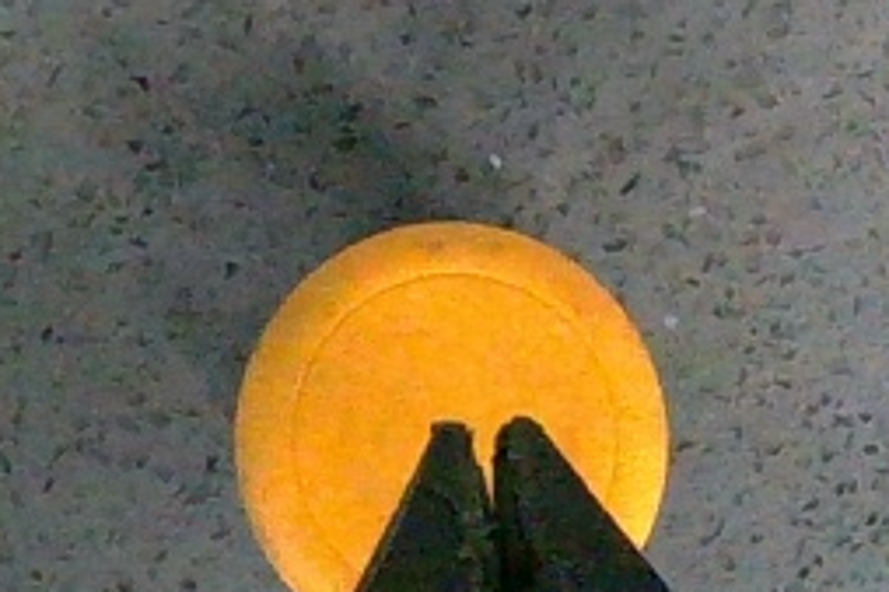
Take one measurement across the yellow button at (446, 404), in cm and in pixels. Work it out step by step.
Physical span ≈ 3.5 cm
Edges: (240, 456), (648, 354)
Span in the image = sqrt((648 - 240)^2 + (456 - 354)^2) = 421 px
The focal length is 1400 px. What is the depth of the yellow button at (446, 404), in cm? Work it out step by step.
Depth = focal length * physical span / span in the image = 1400 * 3.5 / 421 = 11.6 cm
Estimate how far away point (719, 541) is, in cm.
18.3
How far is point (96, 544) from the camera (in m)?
0.180
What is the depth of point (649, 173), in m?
0.193
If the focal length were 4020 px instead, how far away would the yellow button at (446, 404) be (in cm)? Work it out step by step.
Depth = focal length * physical span / span in the image = 4020 * 3.5 / 421 = 33.4 cm
